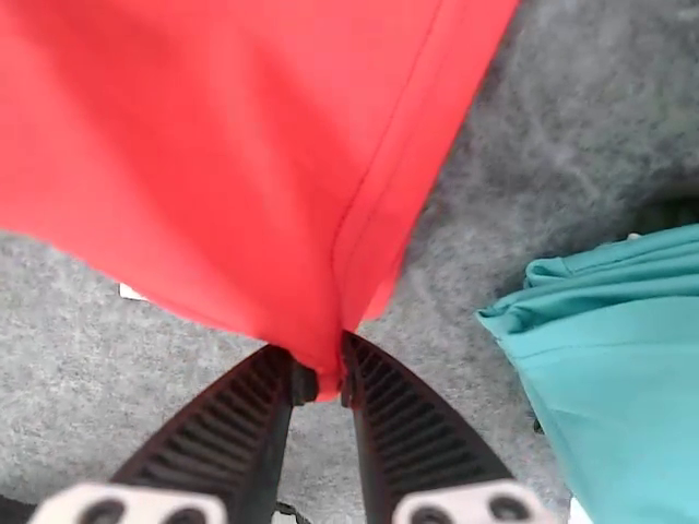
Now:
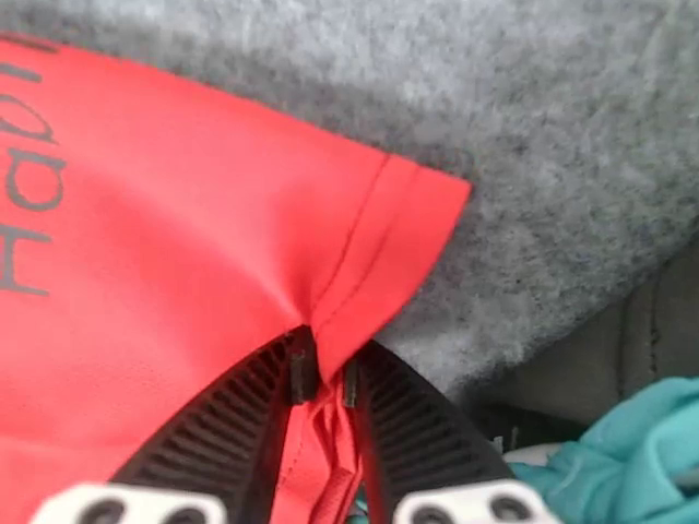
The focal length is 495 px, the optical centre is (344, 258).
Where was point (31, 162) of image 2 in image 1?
out of view
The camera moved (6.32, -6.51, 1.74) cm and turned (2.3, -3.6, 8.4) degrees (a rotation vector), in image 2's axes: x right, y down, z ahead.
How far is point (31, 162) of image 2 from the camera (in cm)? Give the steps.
Match in image 1: out of view, so can't triangulate
Estimated depth: about 11.0 cm
